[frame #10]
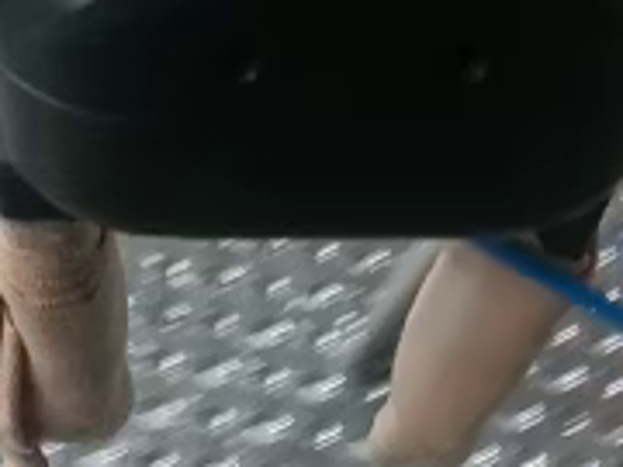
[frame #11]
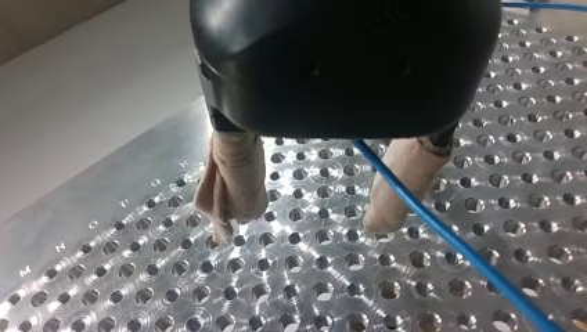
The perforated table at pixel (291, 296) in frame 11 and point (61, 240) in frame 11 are 14 centimetres apart.
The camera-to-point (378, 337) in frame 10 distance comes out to 28 centimetres.
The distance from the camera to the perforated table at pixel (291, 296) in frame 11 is 19 centimetres.
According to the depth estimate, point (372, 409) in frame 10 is 28 centimetres from the camera.
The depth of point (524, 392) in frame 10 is 30 centimetres.
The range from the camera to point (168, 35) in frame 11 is 191 centimetres.
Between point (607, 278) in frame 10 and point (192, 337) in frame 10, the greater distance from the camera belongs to point (607, 278) in frame 10.
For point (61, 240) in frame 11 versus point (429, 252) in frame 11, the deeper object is point (61, 240) in frame 11.
